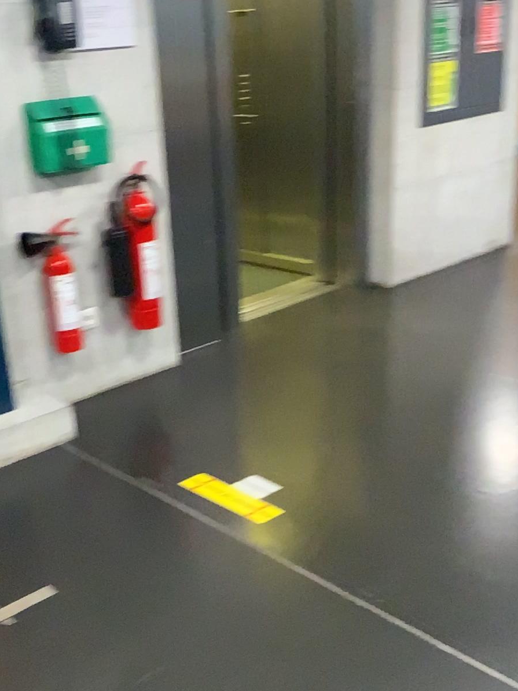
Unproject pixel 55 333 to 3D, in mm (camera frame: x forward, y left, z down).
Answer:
(3778, 840, -50)

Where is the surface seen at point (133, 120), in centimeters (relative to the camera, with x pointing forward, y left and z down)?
(385, 52, -93)

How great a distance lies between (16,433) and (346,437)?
122 cm

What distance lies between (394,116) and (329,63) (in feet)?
1.48

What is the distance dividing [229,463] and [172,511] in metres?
0.37

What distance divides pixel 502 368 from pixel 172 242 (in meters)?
1.55

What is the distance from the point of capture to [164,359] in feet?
13.8

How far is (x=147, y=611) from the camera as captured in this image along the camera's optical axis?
2.44 m

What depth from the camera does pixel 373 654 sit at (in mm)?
2243

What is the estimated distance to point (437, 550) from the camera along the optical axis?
2.67 meters

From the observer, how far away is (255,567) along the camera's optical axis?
8.58 ft

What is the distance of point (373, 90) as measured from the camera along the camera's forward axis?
193 inches

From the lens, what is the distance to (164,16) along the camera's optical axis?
12.9 feet

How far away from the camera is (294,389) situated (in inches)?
152

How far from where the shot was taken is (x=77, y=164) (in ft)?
12.0

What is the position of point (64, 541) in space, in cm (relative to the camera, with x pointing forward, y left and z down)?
(279, 60, 60)
